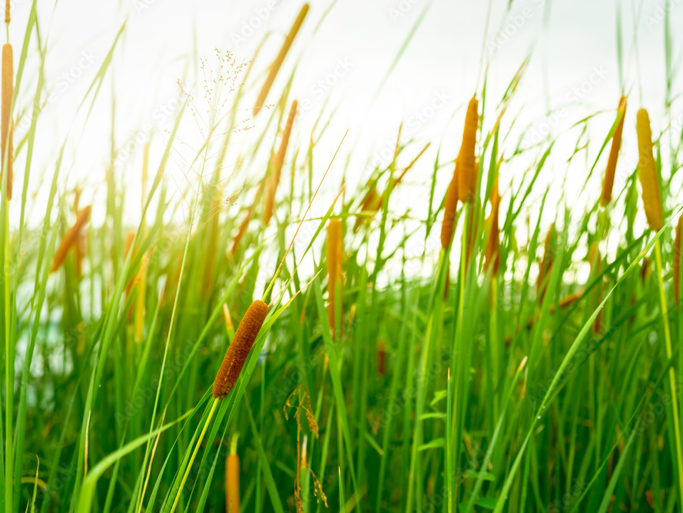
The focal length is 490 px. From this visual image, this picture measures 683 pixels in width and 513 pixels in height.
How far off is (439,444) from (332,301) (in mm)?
378

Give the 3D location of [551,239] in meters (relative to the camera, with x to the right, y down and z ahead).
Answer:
(0.62, -0.05, 1.42)

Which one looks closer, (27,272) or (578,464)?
(578,464)

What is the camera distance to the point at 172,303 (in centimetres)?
137

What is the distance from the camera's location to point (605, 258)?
1364 mm

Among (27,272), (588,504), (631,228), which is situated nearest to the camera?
(588,504)

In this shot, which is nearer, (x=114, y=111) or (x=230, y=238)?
(x=114, y=111)

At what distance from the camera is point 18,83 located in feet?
2.29

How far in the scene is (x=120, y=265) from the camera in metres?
1.42

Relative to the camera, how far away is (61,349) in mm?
1778

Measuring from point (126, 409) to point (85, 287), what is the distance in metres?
1.07

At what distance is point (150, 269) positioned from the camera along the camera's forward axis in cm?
140

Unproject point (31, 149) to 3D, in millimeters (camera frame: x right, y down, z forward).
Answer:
(-426, -147, 679)

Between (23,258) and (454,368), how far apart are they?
1.62 m

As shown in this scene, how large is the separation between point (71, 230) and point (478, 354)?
1.31 m

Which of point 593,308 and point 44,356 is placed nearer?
point 593,308

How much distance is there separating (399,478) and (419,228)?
0.90 m

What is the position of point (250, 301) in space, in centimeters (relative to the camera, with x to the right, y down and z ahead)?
(-26, 13, 138)

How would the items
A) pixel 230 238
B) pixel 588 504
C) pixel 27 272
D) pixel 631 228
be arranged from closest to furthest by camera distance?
pixel 588 504 < pixel 631 228 < pixel 230 238 < pixel 27 272

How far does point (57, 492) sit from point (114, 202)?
821 mm

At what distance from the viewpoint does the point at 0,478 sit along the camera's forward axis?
29.2 inches

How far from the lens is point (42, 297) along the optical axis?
0.70 meters

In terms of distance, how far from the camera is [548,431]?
131cm
